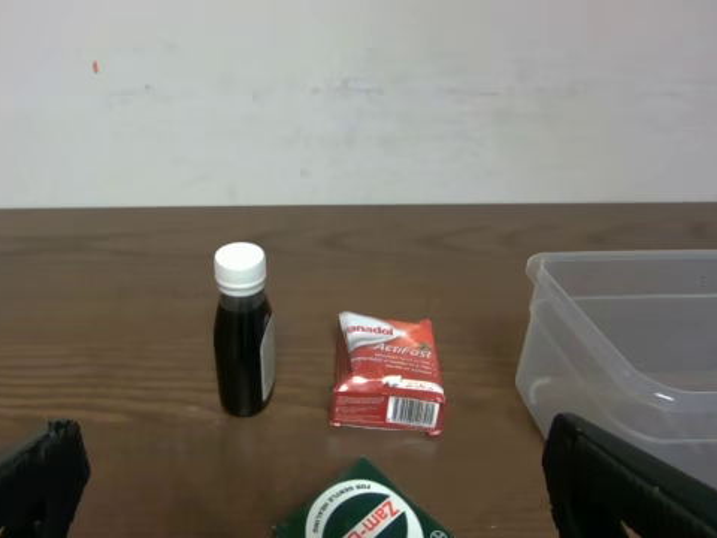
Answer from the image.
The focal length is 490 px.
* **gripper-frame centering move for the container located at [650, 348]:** Right by 24.1 cm and down by 12.3 cm
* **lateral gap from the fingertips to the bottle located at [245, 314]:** Left by 3.3 cm
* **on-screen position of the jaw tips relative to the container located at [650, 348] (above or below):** Below
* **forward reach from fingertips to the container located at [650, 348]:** 20.5 cm
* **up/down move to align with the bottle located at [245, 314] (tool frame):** Down by 7.6 cm
